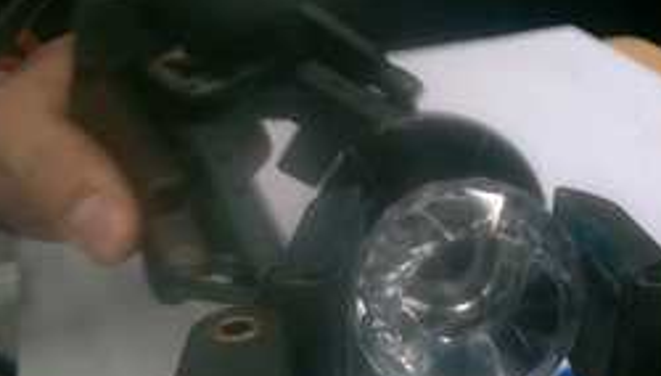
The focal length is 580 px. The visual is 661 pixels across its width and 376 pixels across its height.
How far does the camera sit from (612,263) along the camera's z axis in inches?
3.06

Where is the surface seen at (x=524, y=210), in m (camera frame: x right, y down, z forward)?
(0.030, 0.003, 0.085)

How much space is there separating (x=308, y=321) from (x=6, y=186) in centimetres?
13.1

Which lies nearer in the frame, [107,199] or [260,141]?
[107,199]

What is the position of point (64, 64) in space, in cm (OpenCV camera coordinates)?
(-7.1, -3.3, 16.8)

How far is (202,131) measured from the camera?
0.151 m

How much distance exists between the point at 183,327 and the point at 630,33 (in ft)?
4.687

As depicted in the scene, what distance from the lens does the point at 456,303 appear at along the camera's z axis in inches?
3.33

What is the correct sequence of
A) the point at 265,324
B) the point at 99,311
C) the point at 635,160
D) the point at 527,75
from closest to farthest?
the point at 265,324
the point at 99,311
the point at 635,160
the point at 527,75

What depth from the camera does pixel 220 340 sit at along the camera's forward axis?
0.240 feet

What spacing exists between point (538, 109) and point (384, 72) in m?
0.270

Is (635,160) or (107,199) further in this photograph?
(635,160)

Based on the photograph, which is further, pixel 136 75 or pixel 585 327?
pixel 136 75

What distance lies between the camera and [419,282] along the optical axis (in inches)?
3.38

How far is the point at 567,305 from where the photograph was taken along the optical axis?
0.266 feet

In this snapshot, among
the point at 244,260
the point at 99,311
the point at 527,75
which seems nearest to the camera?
the point at 244,260

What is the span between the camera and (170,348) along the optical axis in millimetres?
252

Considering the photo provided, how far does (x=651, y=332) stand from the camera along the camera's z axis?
72 millimetres

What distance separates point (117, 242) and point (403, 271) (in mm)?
83

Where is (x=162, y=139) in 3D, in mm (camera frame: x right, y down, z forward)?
(-40, -12, 148)

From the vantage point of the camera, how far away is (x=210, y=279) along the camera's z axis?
0.468 ft

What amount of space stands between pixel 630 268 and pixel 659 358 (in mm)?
13

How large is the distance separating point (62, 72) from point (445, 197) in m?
0.123
